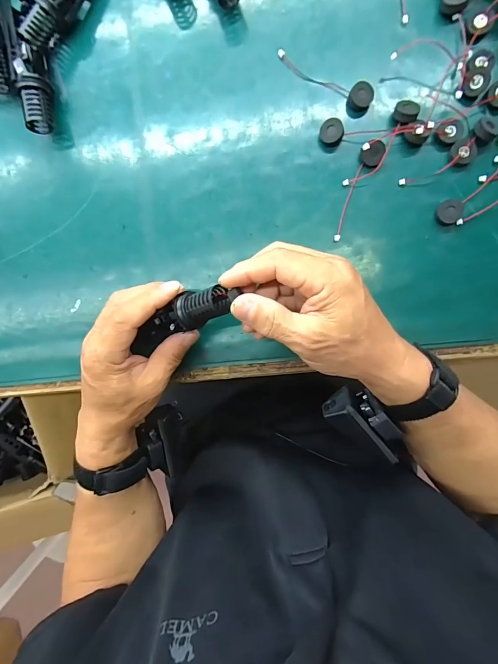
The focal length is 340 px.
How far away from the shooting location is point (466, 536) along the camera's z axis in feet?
0.779

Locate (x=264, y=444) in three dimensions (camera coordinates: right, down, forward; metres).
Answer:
(0.017, 0.123, 0.369)

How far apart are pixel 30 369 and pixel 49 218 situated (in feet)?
0.518

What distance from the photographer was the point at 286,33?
30.6 centimetres

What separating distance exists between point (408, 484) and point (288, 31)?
41.8 cm

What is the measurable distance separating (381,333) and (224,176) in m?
0.207

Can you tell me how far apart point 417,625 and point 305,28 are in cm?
44.9

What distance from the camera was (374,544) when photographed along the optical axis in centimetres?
23.1

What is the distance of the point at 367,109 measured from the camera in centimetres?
30.7

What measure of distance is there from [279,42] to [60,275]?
0.989ft

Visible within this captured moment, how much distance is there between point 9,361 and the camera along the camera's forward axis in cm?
35.4

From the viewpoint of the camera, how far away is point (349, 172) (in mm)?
311

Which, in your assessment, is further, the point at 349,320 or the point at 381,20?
the point at 381,20

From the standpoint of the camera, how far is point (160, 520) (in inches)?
14.27

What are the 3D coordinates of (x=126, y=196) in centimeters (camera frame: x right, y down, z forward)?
(-11.9, -13.3, 33.1)

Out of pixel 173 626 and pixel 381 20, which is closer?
pixel 173 626

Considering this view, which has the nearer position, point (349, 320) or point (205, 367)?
point (349, 320)

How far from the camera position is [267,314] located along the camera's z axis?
0.229 m

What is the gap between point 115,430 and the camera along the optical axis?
28.8 cm

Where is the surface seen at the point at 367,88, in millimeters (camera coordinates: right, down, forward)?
(104, -214, 297)

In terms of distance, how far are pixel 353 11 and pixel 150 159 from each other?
8.77 inches
